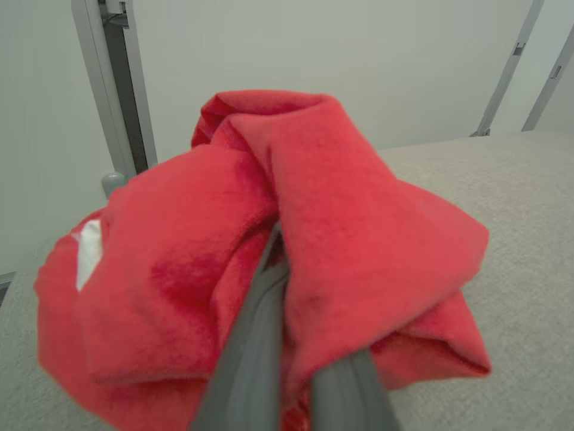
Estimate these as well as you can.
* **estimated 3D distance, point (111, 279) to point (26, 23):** 48.9 centimetres
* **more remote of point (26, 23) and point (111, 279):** Point (26, 23)
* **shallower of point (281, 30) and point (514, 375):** Point (514, 375)
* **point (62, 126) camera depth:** 45.5 centimetres
